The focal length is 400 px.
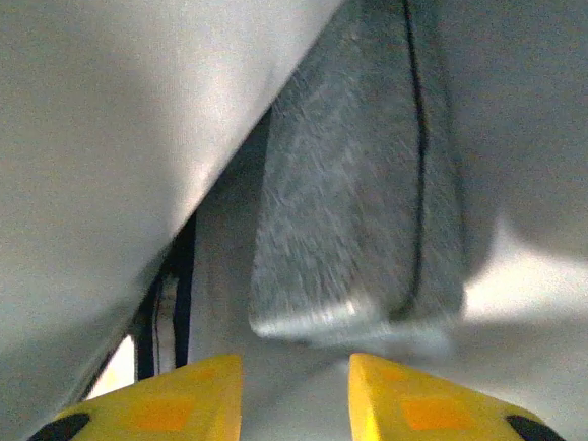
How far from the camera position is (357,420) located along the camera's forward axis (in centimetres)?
8.2

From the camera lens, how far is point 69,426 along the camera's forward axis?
6.1 cm

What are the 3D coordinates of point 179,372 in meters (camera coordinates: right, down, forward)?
(-0.023, 0.030, 0.079)

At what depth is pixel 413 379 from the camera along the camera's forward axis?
2.97 inches

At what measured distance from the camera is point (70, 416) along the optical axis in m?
0.063

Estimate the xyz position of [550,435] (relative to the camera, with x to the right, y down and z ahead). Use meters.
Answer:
(0.038, 0.032, 0.058)

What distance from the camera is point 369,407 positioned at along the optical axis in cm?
7.0

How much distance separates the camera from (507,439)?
0.057 meters

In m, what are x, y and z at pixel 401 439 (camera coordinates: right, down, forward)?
(0.016, 0.032, 0.058)

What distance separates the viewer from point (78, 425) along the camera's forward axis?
61 millimetres

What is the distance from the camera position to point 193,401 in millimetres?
68

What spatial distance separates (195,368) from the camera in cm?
8.1
